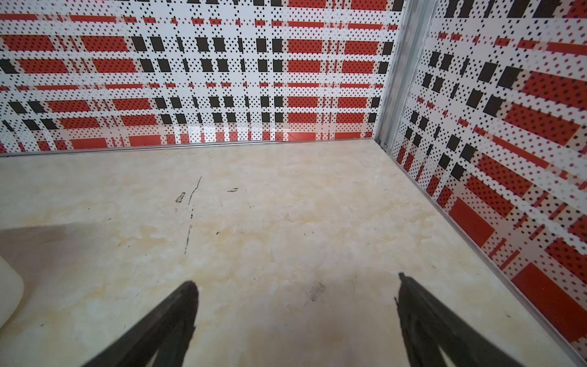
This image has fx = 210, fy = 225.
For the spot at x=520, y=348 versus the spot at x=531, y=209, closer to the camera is the spot at x=520, y=348.
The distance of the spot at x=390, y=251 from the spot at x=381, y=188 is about 12 cm.
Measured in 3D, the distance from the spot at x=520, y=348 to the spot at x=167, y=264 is 35 cm.
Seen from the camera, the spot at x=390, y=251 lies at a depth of 25 cm.
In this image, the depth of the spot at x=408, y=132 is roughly 45 cm.
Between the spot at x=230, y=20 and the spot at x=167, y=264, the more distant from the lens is the spot at x=230, y=20.
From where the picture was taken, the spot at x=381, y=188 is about 35 cm away.
